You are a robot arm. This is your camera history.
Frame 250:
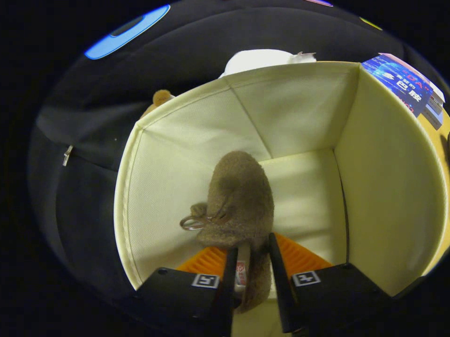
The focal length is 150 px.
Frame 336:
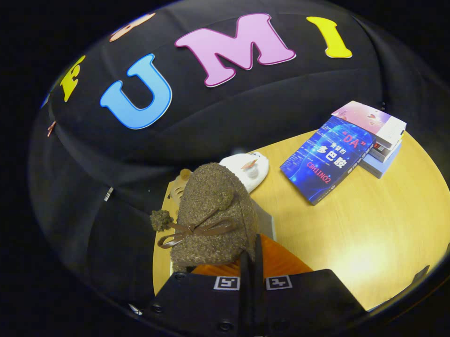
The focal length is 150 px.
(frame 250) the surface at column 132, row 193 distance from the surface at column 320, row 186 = 22.7 centimetres
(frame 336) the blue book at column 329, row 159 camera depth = 34.2 centimetres
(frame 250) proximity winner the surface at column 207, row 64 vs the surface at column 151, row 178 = The surface at column 151, row 178
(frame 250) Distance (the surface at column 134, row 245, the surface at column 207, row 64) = 52.6 centimetres
